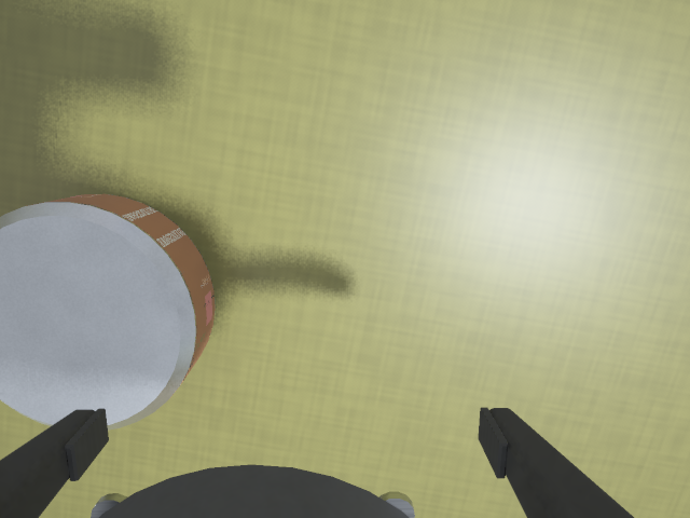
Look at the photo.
| measured depth of the can at pixel <98, 309> | 168 millimetres. |
| measured depth of the spot at <435, 408> | 215 millimetres. |
| measured depth of the spot at <284, 398> | 214 millimetres. |
| measured depth of the spot at <463, 59> | 183 millimetres. |
| measured depth of the spot at <223, 163> | 191 millimetres. |
| measured depth of the spot at <361, 354> | 209 millimetres. |
| camera range to the spot at <265, 440> | 219 millimetres. |
